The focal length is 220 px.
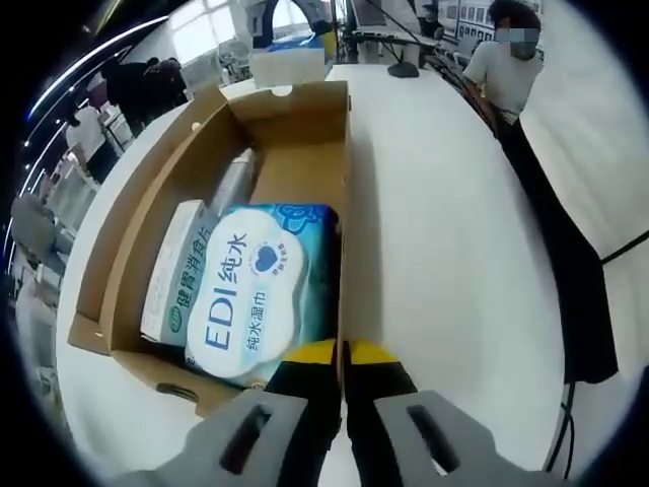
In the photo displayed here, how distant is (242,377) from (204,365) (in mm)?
26

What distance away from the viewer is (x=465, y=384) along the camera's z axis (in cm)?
12.7

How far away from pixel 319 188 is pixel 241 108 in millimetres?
147

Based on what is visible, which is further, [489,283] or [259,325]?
[489,283]

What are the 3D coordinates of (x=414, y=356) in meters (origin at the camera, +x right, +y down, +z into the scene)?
(0.061, 0.086, 0.145)

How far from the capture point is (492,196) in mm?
214

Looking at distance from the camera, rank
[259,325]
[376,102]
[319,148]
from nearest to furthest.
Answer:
[259,325] → [319,148] → [376,102]

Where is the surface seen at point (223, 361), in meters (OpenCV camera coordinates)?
(-0.063, 0.064, 0.095)

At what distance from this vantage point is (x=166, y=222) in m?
0.136

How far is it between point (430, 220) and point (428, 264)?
4.9 cm

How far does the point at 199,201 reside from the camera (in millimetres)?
146

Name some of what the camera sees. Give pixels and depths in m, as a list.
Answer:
- shoe box [182, 183]: 0.150 m

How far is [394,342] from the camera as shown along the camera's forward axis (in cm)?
15.2

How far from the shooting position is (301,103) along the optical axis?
206 millimetres

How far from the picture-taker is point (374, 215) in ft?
0.686

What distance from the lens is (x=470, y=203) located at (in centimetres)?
21.0

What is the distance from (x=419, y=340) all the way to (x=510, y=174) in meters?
0.286

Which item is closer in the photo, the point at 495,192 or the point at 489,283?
the point at 489,283
